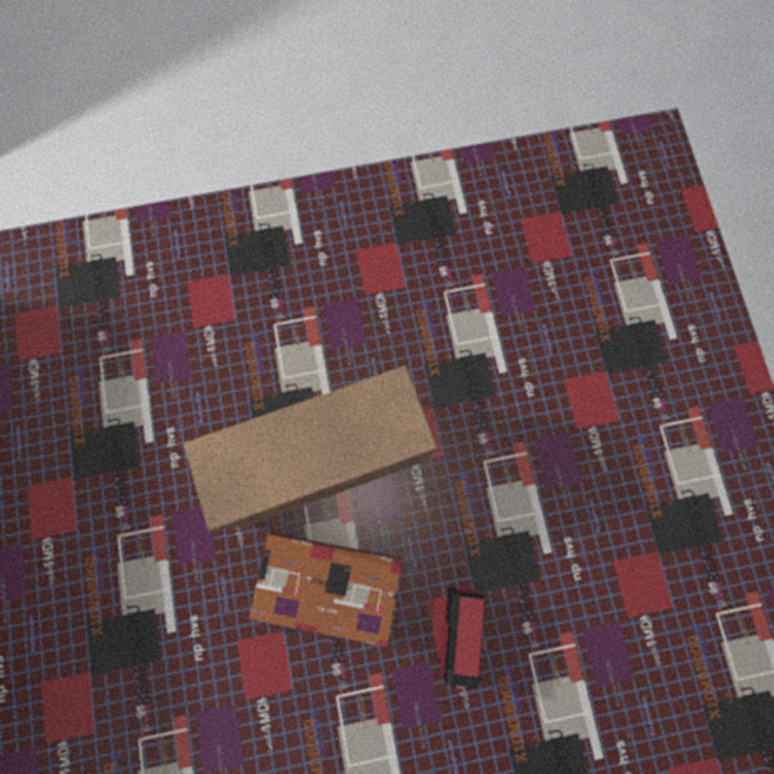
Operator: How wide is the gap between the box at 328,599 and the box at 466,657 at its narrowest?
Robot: Approx. 4 centimetres
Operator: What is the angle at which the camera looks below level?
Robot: Approx. 78 degrees
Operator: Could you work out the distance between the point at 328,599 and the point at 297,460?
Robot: Approx. 14 centimetres
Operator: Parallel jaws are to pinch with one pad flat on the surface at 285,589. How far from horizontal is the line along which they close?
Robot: Approx. 90 degrees
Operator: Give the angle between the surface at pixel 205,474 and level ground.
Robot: Approx. 0 degrees
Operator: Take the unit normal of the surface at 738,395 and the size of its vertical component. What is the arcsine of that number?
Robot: Approx. 90 degrees
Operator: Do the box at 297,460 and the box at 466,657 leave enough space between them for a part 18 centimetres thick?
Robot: No
